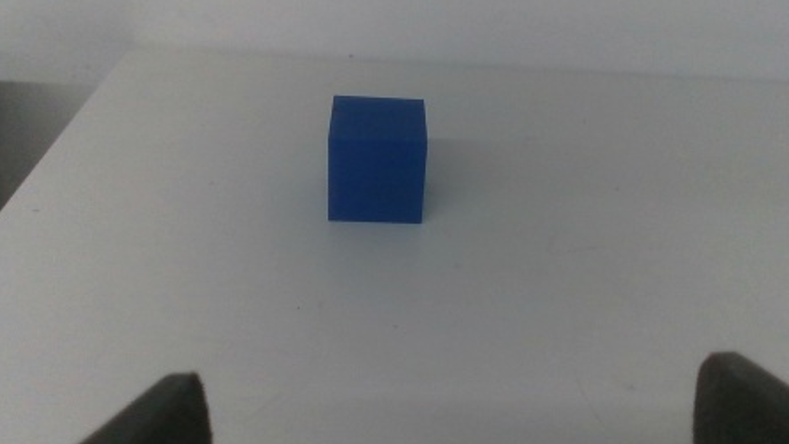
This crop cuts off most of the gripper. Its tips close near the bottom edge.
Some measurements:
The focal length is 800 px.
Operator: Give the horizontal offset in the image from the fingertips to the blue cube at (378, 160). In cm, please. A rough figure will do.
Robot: left: 3 centimetres
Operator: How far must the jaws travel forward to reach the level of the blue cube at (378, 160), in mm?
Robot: 297 millimetres
